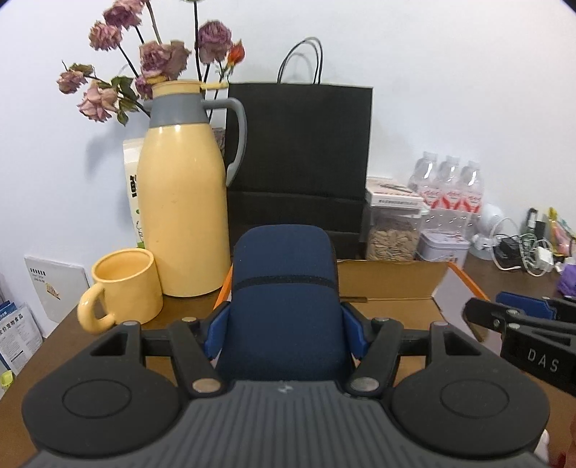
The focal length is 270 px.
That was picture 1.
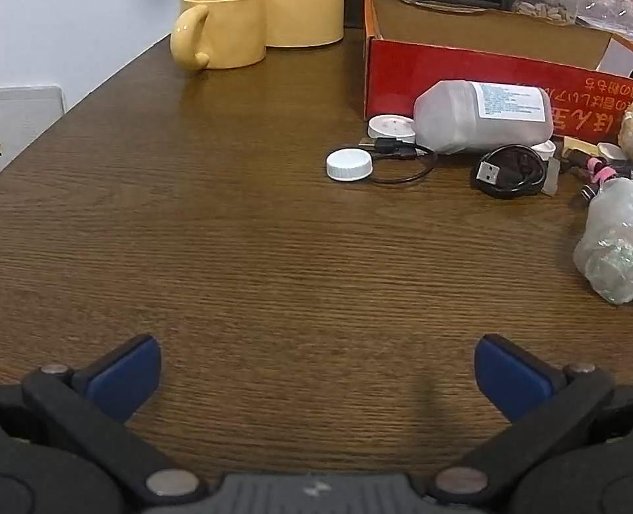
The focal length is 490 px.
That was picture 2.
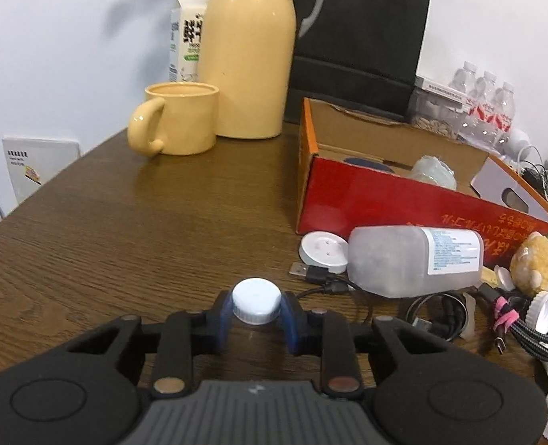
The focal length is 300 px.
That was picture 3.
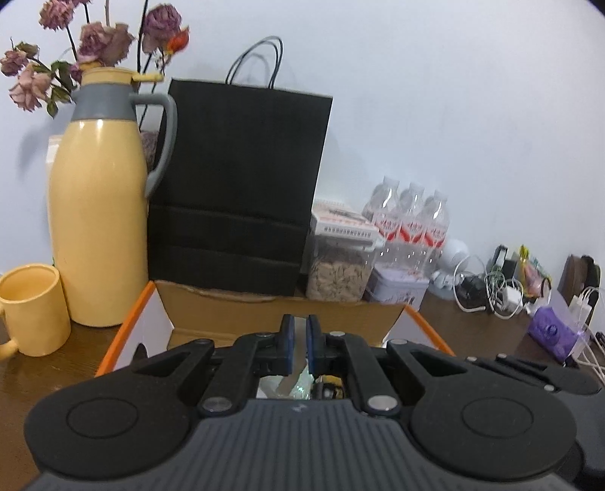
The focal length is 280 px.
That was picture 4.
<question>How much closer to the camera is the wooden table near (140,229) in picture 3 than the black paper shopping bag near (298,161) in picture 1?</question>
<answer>23.5 centimetres.</answer>
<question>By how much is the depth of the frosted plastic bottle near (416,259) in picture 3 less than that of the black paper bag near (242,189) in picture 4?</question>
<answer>25.6 centimetres.</answer>
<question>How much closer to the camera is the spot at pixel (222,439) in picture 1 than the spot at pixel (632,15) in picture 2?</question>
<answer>59.1 centimetres.</answer>
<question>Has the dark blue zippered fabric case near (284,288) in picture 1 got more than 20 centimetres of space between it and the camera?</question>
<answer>Nope.</answer>
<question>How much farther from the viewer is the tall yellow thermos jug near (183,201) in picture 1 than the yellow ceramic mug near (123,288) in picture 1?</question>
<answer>5.0 centimetres.</answer>
